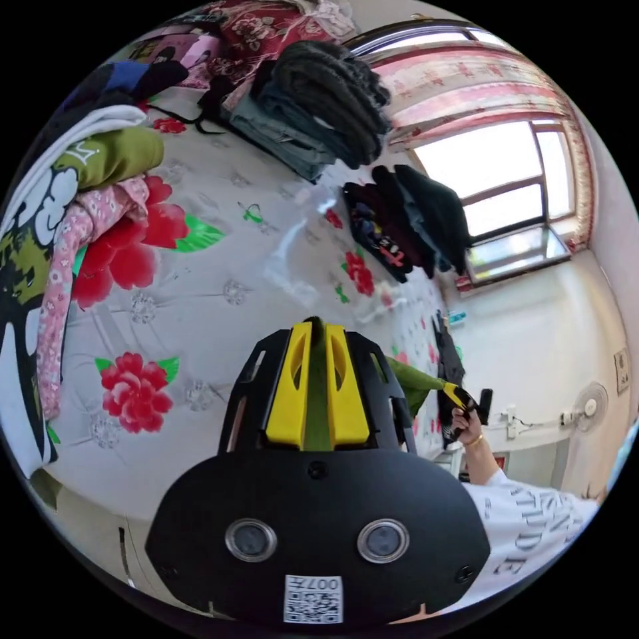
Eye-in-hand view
What is the distance between the spot at <459, 339> and the spot at <184, 438>, measured point to point, in cm? Round it. Digits only. 274
How much distance separates the camera from the spot at <184, 438>, in cm? Round it. Digits only. 16
How far does the camera sit from the spot at <215, 425>, in cm? Round it. Digits only. 19
distance the spot at <452, 331> and the spot at <217, 361>
Use cm. Round it. Digits only. 272
How far is the spot at <217, 361> from where the picture was taken, in cm? Round it. Digits only. 22
Is the spot at <452, 331> at a shallower depth than the spot at <201, 299>? no
Which of the spot at <459, 339> and the spot at <246, 289> is the camera farther from? spot at <459, 339>
